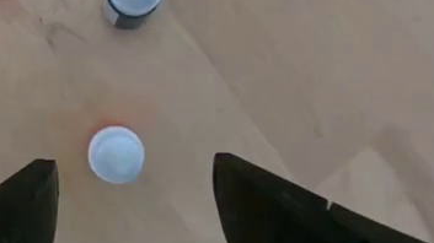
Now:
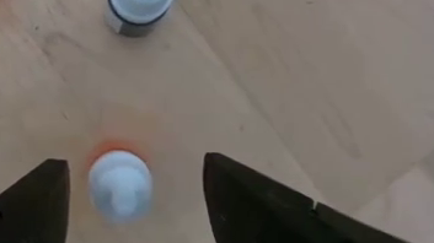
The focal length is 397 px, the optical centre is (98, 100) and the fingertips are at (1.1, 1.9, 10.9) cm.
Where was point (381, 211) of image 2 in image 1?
[340, 184]
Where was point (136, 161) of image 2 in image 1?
[130, 135]
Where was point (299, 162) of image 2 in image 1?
[269, 140]
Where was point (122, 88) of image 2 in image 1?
[117, 73]
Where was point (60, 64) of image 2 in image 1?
[62, 52]
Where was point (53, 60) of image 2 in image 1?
[55, 49]
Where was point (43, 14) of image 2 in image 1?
[47, 7]
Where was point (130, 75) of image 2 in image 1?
[124, 62]
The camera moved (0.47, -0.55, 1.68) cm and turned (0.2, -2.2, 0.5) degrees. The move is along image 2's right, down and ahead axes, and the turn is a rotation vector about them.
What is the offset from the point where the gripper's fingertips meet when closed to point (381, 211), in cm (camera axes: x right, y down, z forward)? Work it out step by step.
Same point in image 1: (340, 184)
Lens distortion: small
Corrected for the turn = (340, 184) rotated by (-0.2, 2.2, -0.5) degrees = (362, 185)
Disparity in y = 185 - 211 = -26 px
Pixels from centre = 185 - 100 = 85 px
Depth = (focal length * move down - pixels from centre * move ahead) / disparity = (397 * (-0.55) - 85 * 1.68) / (-26) = (-218.35 - 142.8) / (-26) = -361.15 / (-26) = 13.9 cm
Right of the camera = (x - centre x) * depth / focal length = (381 - 98) * 13.9 / 397 = 9.9 cm
Down from the camera = (y - centre y) * depth / focal length = (211 - 100) * 13.9 / 397 = 3.9 cm
From the fingertips = (right, down, depth) - fingertips = (9.9, 3.9, 13.9) - (1.1, 1.9, 10.9) = (8.8, 2.0, 3.0) cm
Is that point where the fingertips would close? no
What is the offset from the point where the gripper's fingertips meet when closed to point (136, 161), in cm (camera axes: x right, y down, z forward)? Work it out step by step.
Same point in image 1: (130, 135)
Lens distortion: small
Corrected for the turn = (130, 135) rotated by (-0.2, 2.2, -0.5) degrees = (146, 136)
Disparity in y = 136 - 161 = -25 px
Pixels from centre = 136 - 100 = 36 px
Depth = (focal length * move down - pixels from centre * move ahead) / disparity = (397 * (-0.55) - 36 * 1.68) / (-25) = (-218.35 - 60.48) / (-25) = -278.83 / (-25) = 11.2 cm
Right of the camera = (x - centre x) * depth / focal length = (136 - 98) * 11.2 / 397 = 1.1 cm
Down from the camera = (y - centre y) * depth / focal length = (161 - 100) * 11.2 / 397 = 1.7 cm
From the fingertips = (right, down, depth) - fingertips = (1.1, 1.7, 11.2) - (1.1, 1.9, 10.9) = (0.0, -0.2, 0.3) cm
Is that point where the fingertips would close? yes
